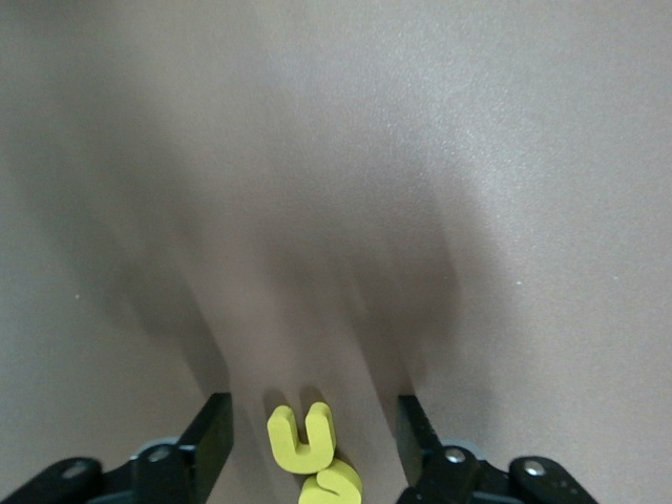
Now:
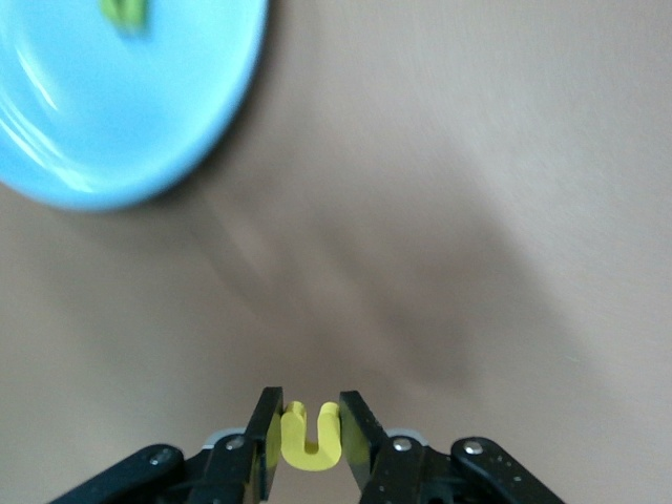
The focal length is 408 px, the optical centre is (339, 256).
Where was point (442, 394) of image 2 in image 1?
[345, 302]
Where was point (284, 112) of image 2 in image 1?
out of view
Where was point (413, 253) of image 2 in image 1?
[352, 97]
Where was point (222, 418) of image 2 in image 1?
[39, 284]
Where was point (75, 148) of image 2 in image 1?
out of view
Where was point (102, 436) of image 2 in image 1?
out of view
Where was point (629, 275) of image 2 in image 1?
[617, 186]
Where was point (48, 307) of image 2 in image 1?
out of view
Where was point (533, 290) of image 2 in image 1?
[495, 182]
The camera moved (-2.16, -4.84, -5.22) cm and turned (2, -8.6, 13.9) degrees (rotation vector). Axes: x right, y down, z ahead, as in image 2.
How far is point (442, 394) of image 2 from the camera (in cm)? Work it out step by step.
Same point in image 1: (345, 302)
Lens distortion: small
With the camera's turn undone = (345, 302) rotated by (-2, 8.6, -13.9) degrees = (419, 307)
Disparity in y = 307 - 394 = -87 px
Pixels from centre = 307 - 256 = 51 px
Depth = (focal length × move down - pixels from centre × move ahead) / disparity = (408 × (-4.84) - 51 × (-5.22)) / (-87) = (-1974.72 - (-266.22)) / (-87) = -1708.5 / (-87) = 19.6 cm
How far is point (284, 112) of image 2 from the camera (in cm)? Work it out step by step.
Same point in image 1: out of view, so can't triangulate
Depth ≈ 18.8 cm
